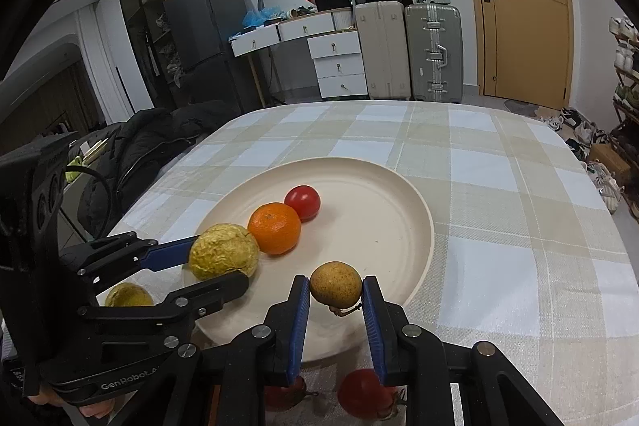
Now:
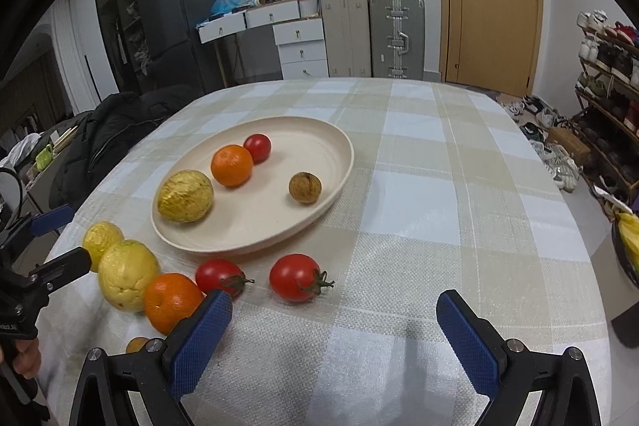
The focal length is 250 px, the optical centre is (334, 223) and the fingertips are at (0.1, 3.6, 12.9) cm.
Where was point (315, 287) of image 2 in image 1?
[395, 408]
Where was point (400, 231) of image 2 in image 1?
[480, 323]
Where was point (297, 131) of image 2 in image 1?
[353, 176]
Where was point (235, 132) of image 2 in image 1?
[277, 175]
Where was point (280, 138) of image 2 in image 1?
[332, 185]
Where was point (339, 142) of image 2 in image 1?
[408, 198]
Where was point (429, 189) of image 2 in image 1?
[509, 262]
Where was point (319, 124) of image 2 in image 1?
[379, 170]
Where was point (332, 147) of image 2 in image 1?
[399, 203]
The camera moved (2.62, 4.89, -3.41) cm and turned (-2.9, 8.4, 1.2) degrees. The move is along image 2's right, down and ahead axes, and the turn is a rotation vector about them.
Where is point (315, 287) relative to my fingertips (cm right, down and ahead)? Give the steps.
In image 1: (395, 408)
Lens distortion: too large to triangulate
Depth by eye: about 13.3 cm
Right of the camera = (x - centre x) * depth / focal length = (315 - 334) * 13.3 / 250 = -1.0 cm
Down from the camera = (y - centre y) * depth / focal length = (287 - 223) * 13.3 / 250 = 3.4 cm
Offset = (right, down, depth) - fingertips = (-1.0, 3.4, 13.3) - (0.1, 3.6, 12.9) = (-1.1, -0.2, 0.4) cm
Is that point where the fingertips would close? yes
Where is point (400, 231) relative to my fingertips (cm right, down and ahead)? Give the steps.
In image 1: (480, 323)
Lens distortion: too large to triangulate
Depth by eye: about 17.7 cm
Right of the camera = (x - centre x) * depth / focal length = (400 - 334) * 17.7 / 250 = 4.7 cm
Down from the camera = (y - centre y) * depth / focal length = (231 - 223) * 17.7 / 250 = 0.6 cm
Offset = (right, down, depth) - fingertips = (4.7, 0.6, 17.7) - (0.1, 3.6, 12.9) = (4.6, -3.0, 4.8) cm
Is that point where the fingertips would close? no
